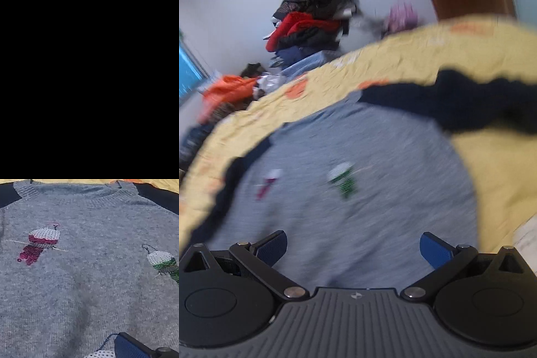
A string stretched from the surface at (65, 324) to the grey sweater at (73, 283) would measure 48 mm.
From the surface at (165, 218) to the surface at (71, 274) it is 194 mm.
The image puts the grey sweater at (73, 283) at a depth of 207 mm.
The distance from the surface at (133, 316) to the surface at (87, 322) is 40 mm.
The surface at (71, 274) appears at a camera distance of 219 mm.
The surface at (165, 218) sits 336 mm from the camera.
